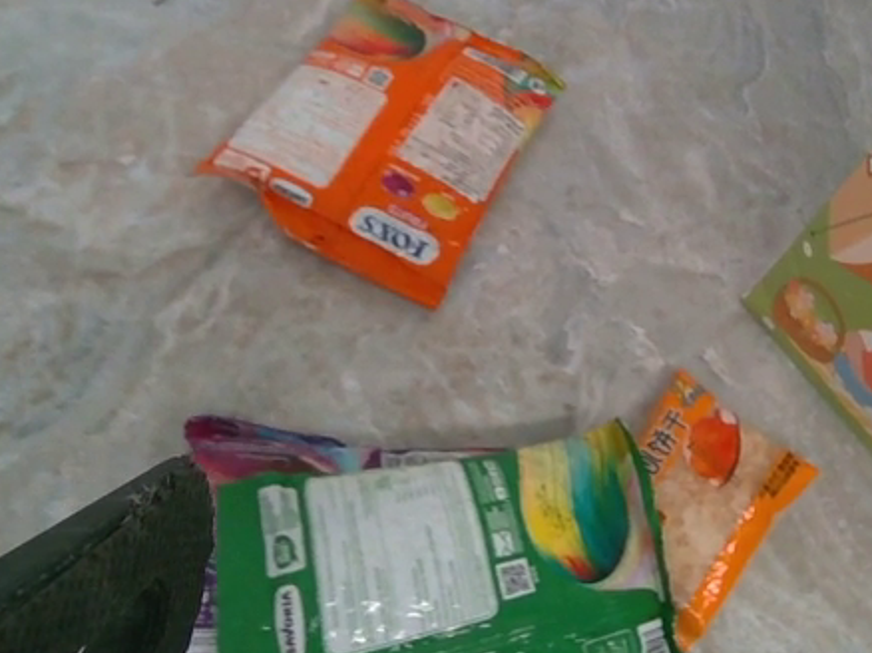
With a barrier placed midway between the small orange packet near (721,484) and the green packet near (442,564), which side of it in the image, right or left, would the arm reach to grab the green packet near (442,564)?
left
Which way could the small orange packet near (721,484) slide in the image and risk hitting the green packet near (442,564), right or left?
left
Which side of the orange-white packet near (383,136) do I put my fingers on to slide it farther from the gripper, right or left, in the camera view?
right
